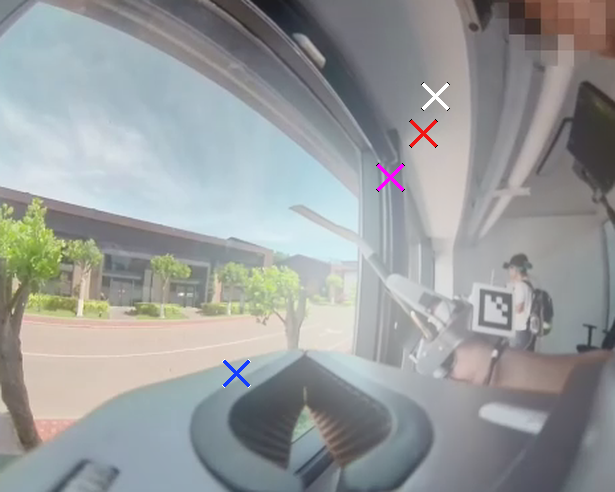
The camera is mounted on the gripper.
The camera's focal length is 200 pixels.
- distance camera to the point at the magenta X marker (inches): 22.3
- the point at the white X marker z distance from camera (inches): 15.7
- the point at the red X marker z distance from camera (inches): 21.0
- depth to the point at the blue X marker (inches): 2.9
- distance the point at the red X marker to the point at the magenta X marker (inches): 7.2
